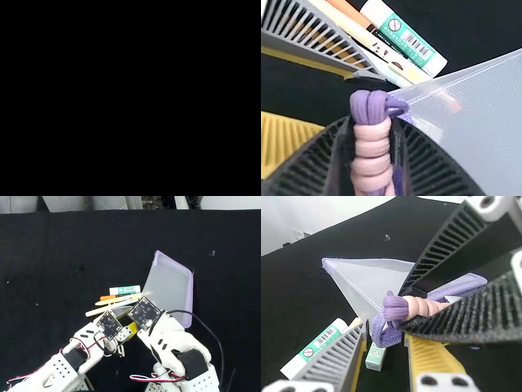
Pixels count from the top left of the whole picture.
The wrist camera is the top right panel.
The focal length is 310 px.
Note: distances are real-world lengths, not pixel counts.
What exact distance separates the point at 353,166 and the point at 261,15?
6.3 centimetres

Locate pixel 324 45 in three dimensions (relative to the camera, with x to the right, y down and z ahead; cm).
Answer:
(-2.7, -2.1, 12.6)

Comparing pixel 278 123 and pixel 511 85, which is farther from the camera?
pixel 511 85

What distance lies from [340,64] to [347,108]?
10.0 centimetres

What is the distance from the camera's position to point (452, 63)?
26.3 centimetres

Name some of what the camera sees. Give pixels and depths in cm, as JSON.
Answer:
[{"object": "glue stick", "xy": [403, 37], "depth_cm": 24.8}, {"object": "translucent purple pouch", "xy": [507, 116], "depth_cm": 26.8}, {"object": "orange pen", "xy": [345, 6], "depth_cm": 24.2}]

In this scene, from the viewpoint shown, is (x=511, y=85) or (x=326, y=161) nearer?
(x=326, y=161)

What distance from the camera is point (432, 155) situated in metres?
0.104

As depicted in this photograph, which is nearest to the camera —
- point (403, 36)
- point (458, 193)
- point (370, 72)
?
point (458, 193)

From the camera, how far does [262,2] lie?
0.349ft

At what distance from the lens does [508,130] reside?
26.6 cm

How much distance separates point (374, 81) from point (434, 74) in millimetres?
116

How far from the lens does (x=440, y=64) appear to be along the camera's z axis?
256 mm

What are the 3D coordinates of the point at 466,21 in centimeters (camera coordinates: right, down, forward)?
(6.7, -6.9, 27.3)

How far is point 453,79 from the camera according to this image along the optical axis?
26.1cm

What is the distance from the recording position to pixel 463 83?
263 millimetres

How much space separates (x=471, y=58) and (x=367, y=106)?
0.179 meters

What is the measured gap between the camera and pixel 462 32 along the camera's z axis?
269 mm
